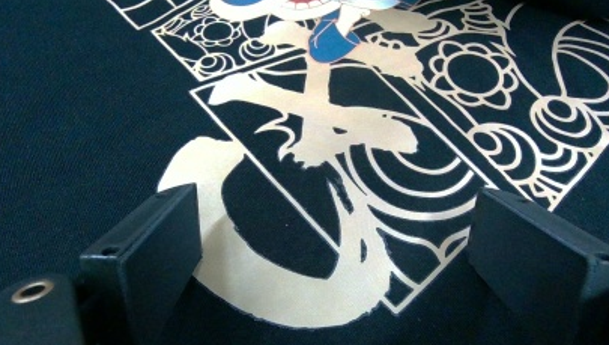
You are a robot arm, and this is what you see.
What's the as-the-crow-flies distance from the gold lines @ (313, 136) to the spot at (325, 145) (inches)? 0.2 inches.
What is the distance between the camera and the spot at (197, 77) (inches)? 5.3 inches.
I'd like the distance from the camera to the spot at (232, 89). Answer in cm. 13.0 centimetres.
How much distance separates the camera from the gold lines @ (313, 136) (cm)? 11.9 centimetres.
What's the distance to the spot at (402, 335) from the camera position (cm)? 8.8 centimetres.
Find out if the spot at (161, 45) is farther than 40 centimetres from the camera No.
